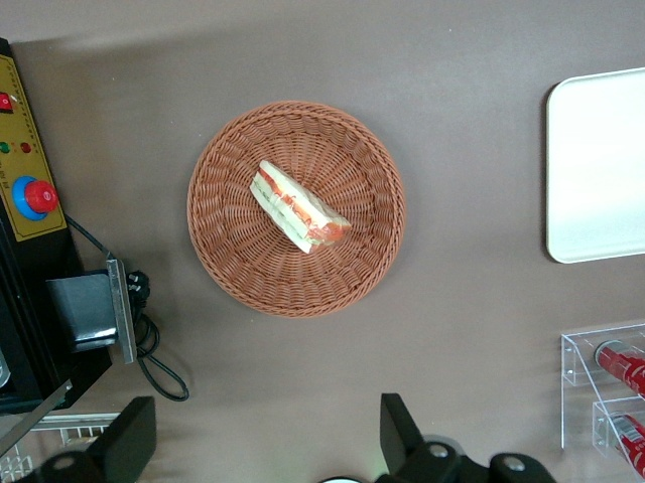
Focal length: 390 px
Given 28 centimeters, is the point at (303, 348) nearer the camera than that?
no
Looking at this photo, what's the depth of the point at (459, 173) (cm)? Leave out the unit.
57
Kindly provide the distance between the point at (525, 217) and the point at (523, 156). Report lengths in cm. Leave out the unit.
9
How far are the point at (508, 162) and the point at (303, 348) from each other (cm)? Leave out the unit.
42
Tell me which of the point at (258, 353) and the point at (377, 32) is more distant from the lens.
point at (258, 353)
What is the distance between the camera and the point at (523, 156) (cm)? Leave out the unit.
56
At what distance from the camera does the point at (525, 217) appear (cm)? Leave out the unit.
58
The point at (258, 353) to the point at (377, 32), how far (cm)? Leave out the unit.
51
